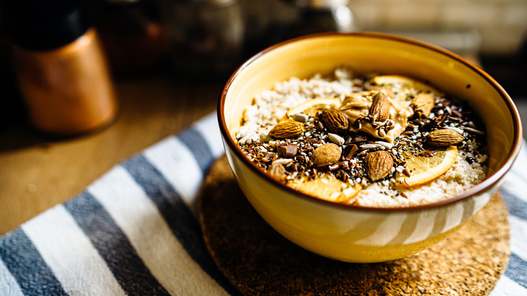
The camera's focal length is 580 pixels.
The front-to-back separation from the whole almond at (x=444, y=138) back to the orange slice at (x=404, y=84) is 46 mm.
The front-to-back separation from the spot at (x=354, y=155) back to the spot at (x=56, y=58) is 105 mm.
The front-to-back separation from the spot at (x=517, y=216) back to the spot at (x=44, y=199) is 54 mm.
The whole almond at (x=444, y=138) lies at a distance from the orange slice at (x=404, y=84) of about 58 mm.
